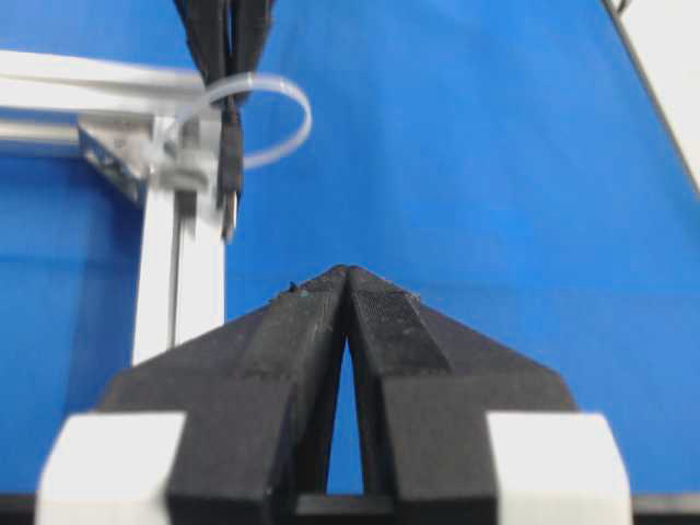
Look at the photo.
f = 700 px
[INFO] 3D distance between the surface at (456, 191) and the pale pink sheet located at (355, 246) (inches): Not found.
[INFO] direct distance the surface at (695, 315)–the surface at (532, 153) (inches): 4.6
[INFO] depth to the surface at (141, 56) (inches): 14.0
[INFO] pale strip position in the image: (667, 67)
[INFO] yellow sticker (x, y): Yellow sticker not visible.
